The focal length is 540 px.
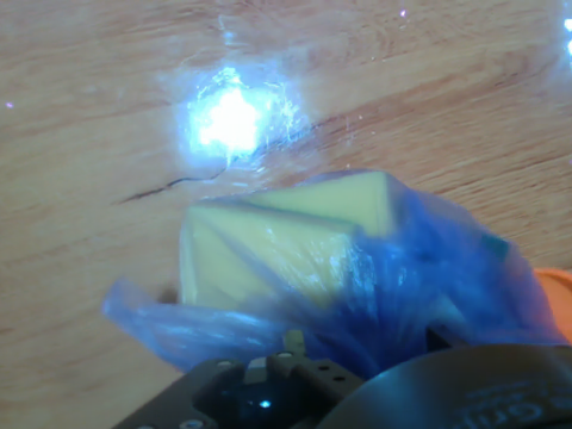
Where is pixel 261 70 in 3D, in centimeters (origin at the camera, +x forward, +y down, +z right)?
(38.0, -10.1, -1.7)

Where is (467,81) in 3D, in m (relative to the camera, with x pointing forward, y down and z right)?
(0.386, -0.094, 0.129)

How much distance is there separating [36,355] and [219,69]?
24.0cm

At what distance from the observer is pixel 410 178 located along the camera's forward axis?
386 millimetres

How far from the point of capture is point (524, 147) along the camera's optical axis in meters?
0.390

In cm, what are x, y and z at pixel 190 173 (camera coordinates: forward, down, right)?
(38.0, -2.9, -6.8)

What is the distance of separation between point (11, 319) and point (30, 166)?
109 mm

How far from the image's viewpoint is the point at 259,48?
1.244ft

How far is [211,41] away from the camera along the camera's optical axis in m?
0.378

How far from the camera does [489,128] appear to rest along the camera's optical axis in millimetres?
388

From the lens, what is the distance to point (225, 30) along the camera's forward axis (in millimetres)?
378

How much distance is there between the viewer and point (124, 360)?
1.251 feet

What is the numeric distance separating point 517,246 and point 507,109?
0.322ft

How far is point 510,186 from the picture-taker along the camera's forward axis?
0.390 meters

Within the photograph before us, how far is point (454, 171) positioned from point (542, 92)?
8.3cm

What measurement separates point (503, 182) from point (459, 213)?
0.132 feet

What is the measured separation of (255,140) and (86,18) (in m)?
0.144

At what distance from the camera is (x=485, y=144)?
388mm
